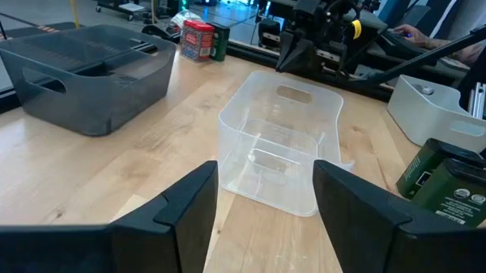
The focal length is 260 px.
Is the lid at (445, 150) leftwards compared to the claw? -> no
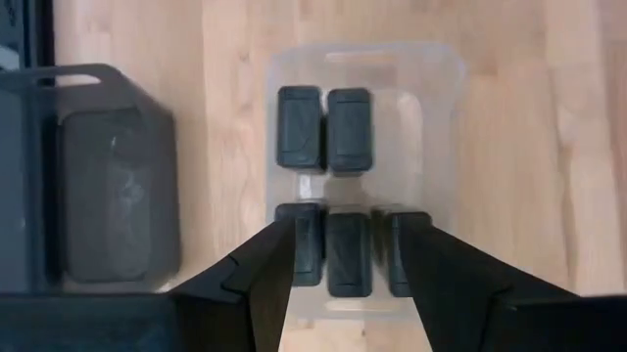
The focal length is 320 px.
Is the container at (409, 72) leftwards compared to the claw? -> no
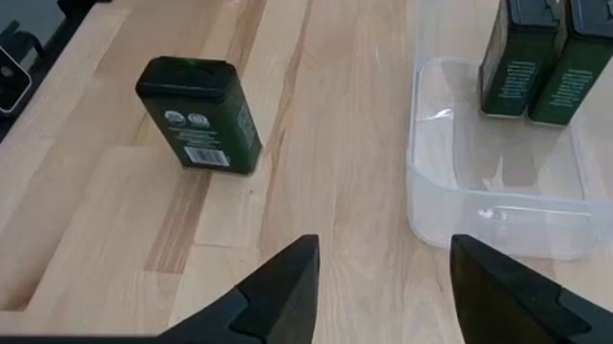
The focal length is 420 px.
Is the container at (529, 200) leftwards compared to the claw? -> no
